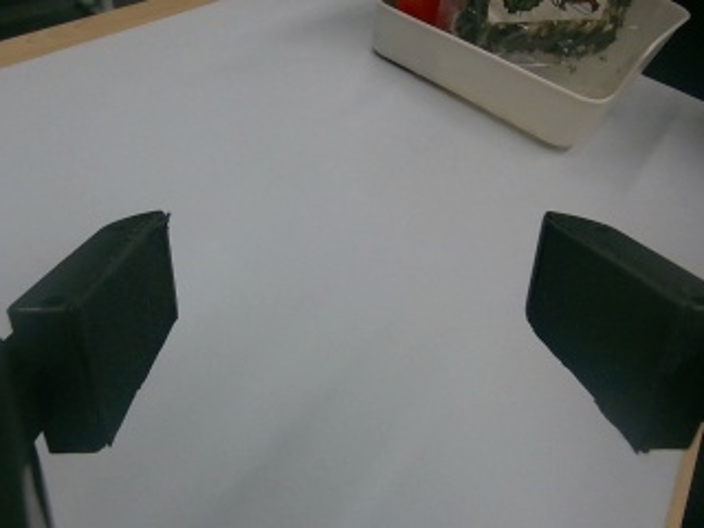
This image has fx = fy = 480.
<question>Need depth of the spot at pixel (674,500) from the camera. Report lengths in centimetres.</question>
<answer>Its depth is about 23.6 centimetres.</answer>
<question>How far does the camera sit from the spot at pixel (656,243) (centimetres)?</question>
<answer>Estimated at 35.6 centimetres.</answer>
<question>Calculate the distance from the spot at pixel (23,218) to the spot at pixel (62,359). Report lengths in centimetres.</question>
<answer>Approximately 25.2 centimetres.</answer>
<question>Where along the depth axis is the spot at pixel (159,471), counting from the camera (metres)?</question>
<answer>It's about 0.194 metres away.</answer>
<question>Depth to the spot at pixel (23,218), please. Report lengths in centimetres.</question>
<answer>It's about 26.4 centimetres away.</answer>
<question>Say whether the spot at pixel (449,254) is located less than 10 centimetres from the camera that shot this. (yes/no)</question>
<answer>no</answer>
